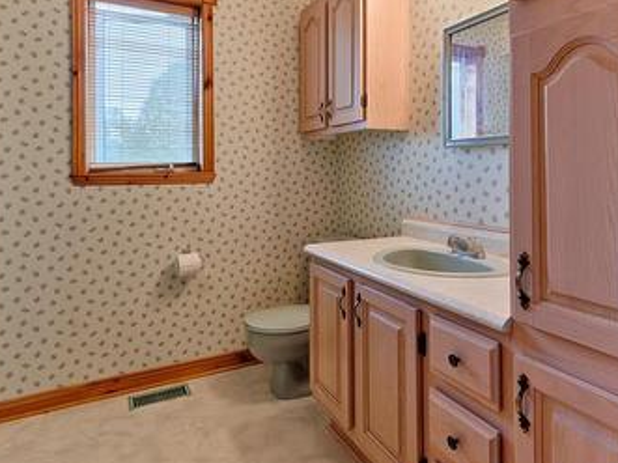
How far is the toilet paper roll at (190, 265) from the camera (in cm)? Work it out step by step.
Endpoints: (173, 265), (202, 265)
True size: about 16.6 cm
Size in pixels = 202 - 173 = 29 px
Focal length: about 440 px
Distance from the camera = focal length * true size / size in pixels = 440 * 16.6 / 29 = 251.9 cm
